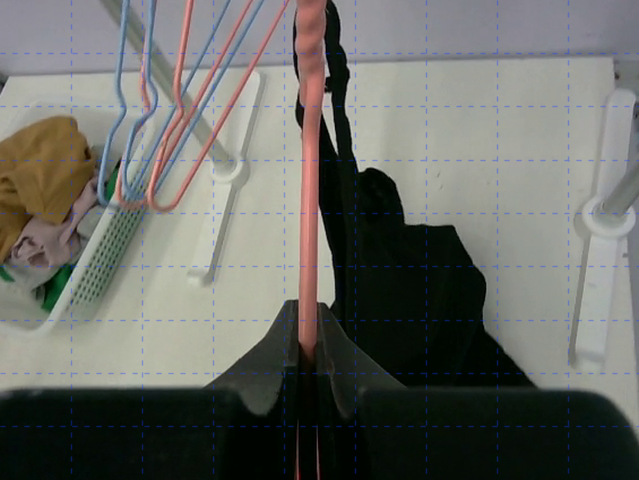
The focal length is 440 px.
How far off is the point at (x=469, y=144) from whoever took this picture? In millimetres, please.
628 mm
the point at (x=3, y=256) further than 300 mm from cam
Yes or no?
yes
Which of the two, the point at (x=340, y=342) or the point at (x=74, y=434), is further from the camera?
the point at (x=340, y=342)
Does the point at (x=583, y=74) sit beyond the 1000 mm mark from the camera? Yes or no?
no
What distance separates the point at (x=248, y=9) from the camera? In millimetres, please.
661 mm
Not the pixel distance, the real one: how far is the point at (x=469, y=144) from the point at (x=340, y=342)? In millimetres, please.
586 mm
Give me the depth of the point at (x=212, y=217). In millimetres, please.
645 mm
